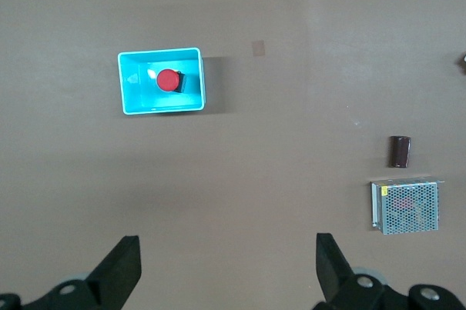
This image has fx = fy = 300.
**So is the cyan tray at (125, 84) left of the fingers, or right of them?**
left

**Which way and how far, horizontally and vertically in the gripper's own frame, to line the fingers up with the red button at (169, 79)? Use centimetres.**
left 12.7, up 11.6

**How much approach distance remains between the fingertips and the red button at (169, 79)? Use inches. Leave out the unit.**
14.1

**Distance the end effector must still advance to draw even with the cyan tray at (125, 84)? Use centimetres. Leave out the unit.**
37.2

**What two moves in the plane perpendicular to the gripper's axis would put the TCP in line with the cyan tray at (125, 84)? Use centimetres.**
left 20.9, up 10.9

